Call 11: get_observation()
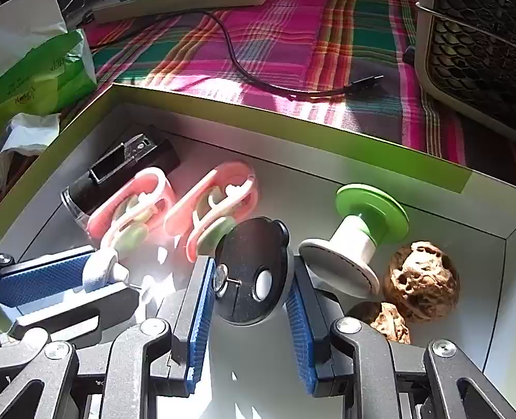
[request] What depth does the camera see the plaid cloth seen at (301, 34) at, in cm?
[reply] 24 cm.
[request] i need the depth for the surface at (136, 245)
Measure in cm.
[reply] 14 cm.
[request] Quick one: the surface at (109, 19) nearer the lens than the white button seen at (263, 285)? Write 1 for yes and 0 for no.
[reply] 0
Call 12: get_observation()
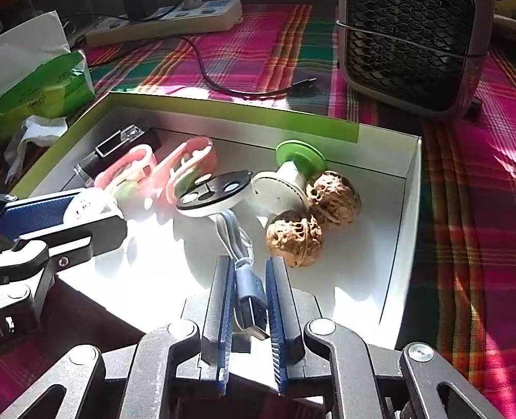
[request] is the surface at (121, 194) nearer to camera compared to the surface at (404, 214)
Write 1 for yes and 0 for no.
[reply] 0
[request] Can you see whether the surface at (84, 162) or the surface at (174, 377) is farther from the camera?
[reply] The surface at (84, 162).
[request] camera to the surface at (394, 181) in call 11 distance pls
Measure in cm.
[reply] 13 cm.
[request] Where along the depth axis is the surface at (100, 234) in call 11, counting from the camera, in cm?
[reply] 15 cm.
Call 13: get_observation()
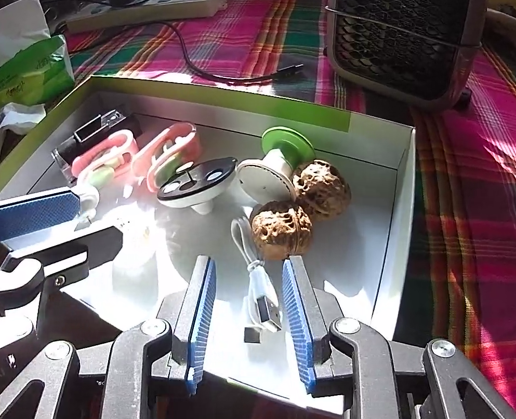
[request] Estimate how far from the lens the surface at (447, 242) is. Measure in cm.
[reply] 16 cm.
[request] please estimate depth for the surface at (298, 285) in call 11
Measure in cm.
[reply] 10 cm.
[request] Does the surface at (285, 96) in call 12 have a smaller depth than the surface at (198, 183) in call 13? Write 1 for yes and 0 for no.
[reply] 0
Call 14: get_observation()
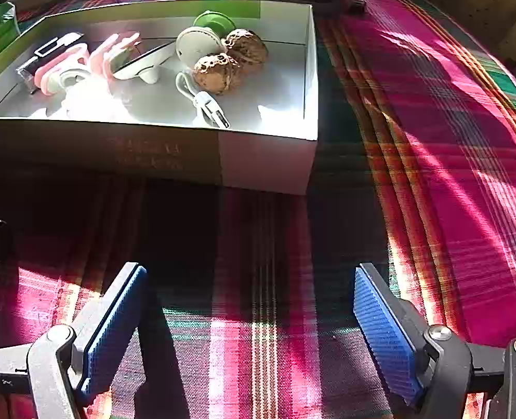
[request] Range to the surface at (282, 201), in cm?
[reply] 15 cm.
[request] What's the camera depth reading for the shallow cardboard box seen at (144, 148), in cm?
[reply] 13 cm.
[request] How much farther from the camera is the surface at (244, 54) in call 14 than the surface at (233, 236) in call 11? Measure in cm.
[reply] 6 cm.
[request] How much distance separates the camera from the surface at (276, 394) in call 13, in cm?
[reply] 12 cm.
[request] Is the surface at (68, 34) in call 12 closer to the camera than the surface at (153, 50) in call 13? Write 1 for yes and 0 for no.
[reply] 0
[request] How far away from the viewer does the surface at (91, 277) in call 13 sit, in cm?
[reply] 16 cm.
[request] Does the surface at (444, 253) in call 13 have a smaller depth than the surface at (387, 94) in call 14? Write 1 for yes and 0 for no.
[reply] 1
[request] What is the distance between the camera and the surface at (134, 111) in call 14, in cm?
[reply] 18 cm.
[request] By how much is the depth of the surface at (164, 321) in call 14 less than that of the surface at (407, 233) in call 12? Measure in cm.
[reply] 3 cm.
